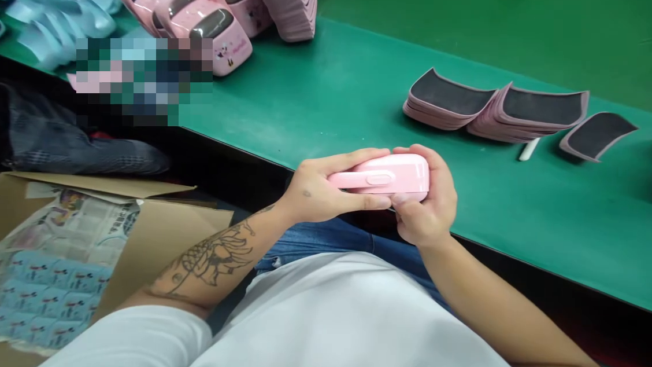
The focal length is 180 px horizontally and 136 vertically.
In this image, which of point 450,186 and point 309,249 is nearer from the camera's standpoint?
point 450,186

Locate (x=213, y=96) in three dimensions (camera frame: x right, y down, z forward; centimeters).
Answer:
(-21.0, -21.5, 34.8)

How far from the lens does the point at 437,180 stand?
0.200 metres

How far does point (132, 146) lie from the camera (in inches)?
21.54

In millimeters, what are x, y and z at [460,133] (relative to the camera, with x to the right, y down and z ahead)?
(226, -110, 316)

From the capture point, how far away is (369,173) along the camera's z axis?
19.0 cm

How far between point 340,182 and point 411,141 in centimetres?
20.1

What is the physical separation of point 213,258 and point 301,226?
0.675 ft

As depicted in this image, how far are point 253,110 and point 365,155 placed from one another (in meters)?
0.264

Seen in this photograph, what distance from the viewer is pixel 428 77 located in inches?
11.20

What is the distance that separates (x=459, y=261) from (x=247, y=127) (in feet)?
1.352

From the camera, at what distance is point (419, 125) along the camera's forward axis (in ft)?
1.054

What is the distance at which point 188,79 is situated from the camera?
355 millimetres

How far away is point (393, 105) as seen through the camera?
12.86 inches

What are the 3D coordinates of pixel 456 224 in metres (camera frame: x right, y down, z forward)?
(0.206, 0.086, 0.287)

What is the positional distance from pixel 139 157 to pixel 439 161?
2.500ft

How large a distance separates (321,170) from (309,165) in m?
0.014

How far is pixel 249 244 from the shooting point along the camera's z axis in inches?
8.46

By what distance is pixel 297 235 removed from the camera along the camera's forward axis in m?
0.394
